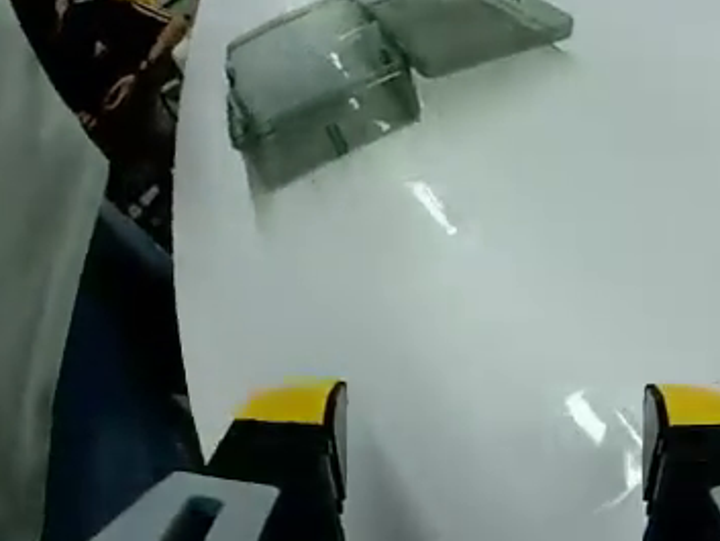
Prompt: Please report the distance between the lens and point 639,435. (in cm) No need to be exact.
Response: 13 cm

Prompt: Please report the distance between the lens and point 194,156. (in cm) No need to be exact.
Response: 33 cm

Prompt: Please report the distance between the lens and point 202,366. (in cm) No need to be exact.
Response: 22 cm

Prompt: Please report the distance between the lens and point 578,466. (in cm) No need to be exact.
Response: 13 cm

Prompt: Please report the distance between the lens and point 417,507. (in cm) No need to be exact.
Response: 15 cm

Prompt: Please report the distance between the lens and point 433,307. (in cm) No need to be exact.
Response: 19 cm

